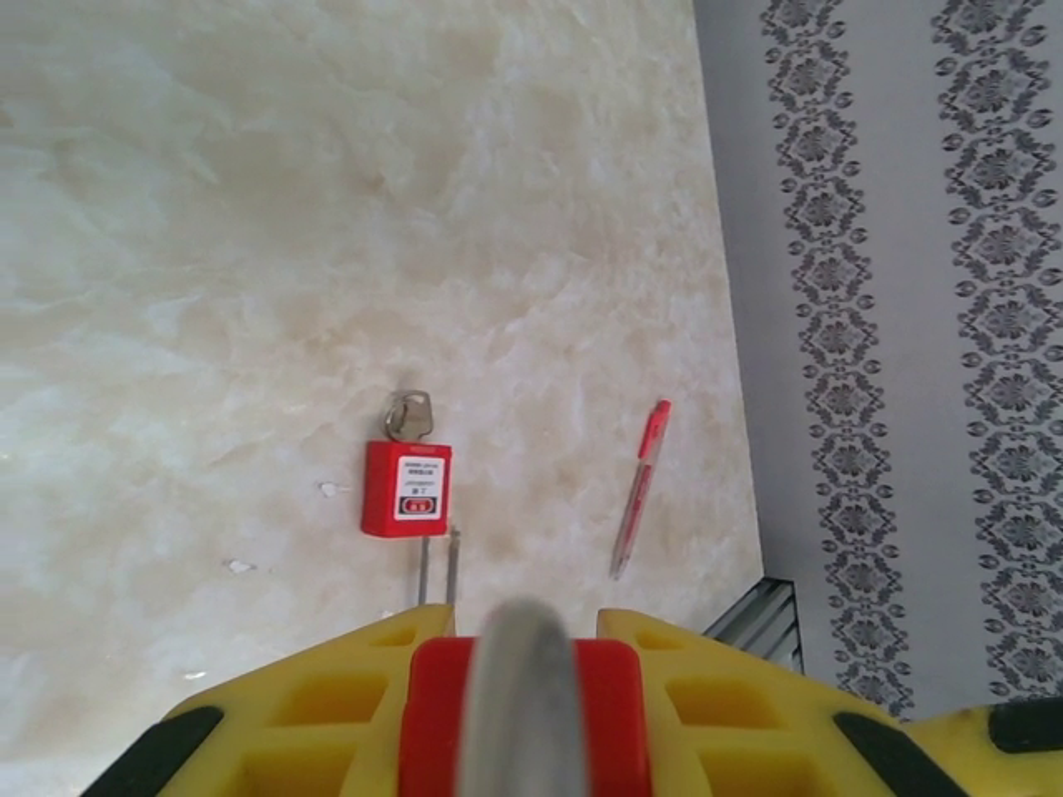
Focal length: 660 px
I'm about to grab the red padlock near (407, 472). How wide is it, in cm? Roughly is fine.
4cm
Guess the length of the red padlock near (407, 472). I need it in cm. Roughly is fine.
7cm
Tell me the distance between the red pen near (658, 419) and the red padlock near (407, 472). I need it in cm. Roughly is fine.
25cm
